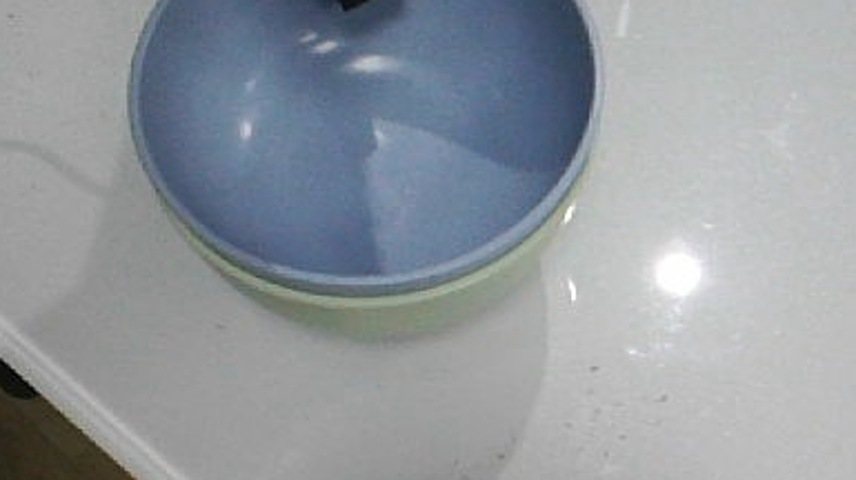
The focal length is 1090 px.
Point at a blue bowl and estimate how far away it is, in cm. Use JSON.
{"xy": [374, 150], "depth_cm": 36.5}
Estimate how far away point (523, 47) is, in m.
0.343
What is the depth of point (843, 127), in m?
0.386
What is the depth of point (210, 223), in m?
0.318
